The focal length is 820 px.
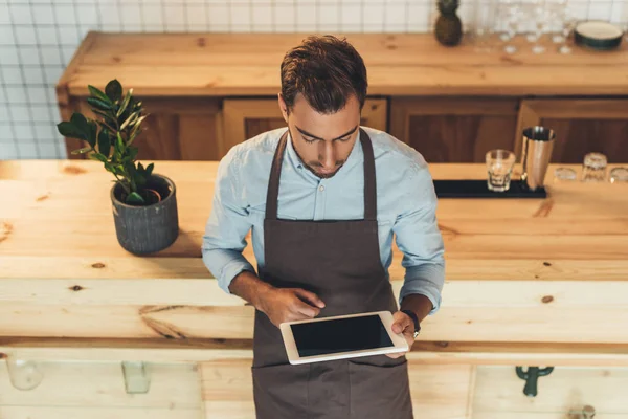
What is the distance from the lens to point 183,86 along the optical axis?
337 cm

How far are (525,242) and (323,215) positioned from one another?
1.95 ft

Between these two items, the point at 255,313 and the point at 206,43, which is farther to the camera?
the point at 206,43

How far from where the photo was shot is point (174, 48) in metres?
3.70

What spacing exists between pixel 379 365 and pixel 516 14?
2.30 meters

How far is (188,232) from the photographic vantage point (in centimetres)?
222

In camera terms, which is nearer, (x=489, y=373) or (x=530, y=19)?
(x=489, y=373)

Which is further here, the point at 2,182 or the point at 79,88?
the point at 79,88

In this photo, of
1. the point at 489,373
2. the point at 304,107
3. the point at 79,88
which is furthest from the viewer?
the point at 79,88

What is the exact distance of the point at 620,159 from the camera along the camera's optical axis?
11.8 ft

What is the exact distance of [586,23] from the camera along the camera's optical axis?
3738mm

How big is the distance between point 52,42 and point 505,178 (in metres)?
2.47

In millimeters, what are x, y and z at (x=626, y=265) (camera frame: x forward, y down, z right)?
(2055, 141, 785)

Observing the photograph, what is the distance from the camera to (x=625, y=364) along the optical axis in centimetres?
226

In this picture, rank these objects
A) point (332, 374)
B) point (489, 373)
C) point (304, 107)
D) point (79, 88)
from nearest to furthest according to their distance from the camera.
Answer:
point (304, 107), point (332, 374), point (489, 373), point (79, 88)

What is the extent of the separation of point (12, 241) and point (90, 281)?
0.28 metres

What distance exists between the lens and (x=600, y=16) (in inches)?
149

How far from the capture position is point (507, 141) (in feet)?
11.6

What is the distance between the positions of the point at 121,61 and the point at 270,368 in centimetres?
201

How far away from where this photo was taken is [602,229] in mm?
2195

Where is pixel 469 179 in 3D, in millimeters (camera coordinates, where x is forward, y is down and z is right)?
(2445, -89, 465)

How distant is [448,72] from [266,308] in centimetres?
191

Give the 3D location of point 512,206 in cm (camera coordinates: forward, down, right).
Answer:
(231, -1, 56)
